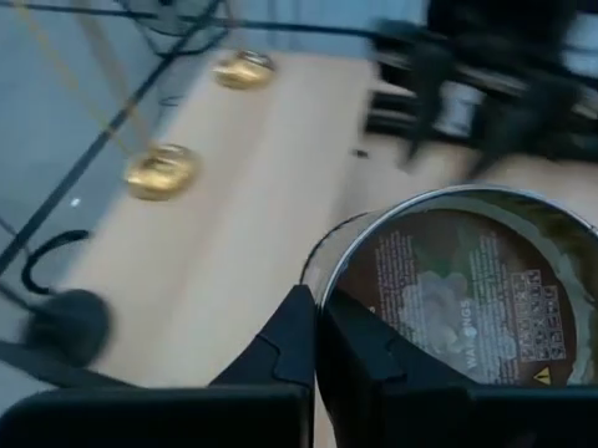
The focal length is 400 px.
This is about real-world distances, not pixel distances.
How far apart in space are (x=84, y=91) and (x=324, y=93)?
7.343 ft

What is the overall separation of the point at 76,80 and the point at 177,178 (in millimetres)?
2380

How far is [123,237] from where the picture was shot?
328 millimetres

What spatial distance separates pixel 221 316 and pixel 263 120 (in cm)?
21.2

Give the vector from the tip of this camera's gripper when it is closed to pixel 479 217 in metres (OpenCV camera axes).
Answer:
(0.053, -0.022, 0.019)

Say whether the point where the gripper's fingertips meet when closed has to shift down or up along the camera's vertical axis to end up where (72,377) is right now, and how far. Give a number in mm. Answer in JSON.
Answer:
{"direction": "down", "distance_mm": 70}

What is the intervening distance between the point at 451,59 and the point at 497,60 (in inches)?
1.09

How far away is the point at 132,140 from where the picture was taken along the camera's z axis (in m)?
1.917

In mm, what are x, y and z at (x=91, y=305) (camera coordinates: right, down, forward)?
(-150, 59, 279)

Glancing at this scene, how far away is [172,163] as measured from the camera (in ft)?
1.181

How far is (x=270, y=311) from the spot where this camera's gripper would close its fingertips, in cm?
18.0

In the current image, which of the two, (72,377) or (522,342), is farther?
(72,377)

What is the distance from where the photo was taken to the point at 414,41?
0.283 meters

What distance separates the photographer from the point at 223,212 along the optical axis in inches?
13.36

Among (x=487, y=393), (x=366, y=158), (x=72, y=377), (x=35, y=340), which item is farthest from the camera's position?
(x=366, y=158)

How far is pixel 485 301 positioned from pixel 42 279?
62.73 inches

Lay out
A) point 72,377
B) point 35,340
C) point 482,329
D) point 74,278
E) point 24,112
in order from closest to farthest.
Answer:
point 482,329 → point 72,377 → point 35,340 → point 74,278 → point 24,112

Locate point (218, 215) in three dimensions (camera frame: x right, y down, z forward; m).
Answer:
(-0.068, -0.007, 0.337)

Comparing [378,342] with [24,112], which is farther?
[24,112]

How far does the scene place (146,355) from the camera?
26.8cm

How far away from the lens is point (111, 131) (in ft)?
6.415

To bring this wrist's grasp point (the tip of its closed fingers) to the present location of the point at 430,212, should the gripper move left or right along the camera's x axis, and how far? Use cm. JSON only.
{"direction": "right", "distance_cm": 3.8}

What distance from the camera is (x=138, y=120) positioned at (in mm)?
2002

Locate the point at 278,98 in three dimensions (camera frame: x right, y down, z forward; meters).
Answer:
(-0.022, -0.131, 0.423)

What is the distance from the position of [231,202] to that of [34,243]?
1.616 metres

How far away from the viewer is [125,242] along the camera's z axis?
1.065 feet
